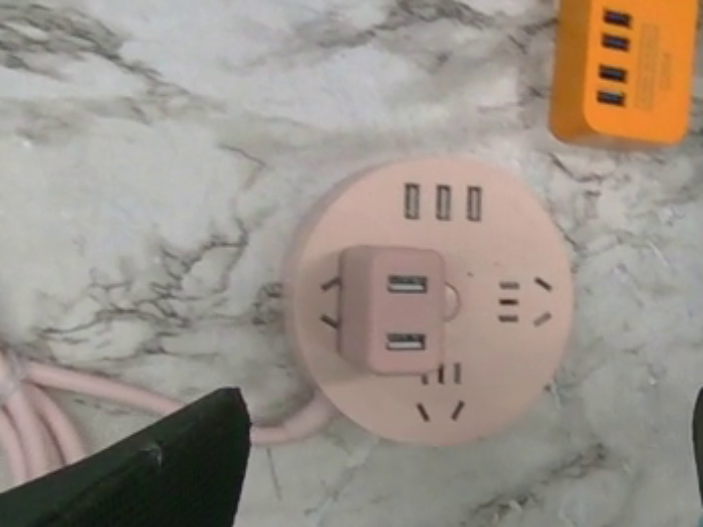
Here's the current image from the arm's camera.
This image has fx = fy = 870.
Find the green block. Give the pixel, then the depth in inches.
The camera can't see the green block from here.
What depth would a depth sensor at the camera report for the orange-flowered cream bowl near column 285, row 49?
I can't tell, because I don't see any orange-flowered cream bowl.
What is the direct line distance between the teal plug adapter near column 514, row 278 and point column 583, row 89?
I can't answer that: there isn't a teal plug adapter in the photo.
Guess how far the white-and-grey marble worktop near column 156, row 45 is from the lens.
~13.0 in
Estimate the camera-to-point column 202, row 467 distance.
~5.1 in
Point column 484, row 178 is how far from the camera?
~12.8 in
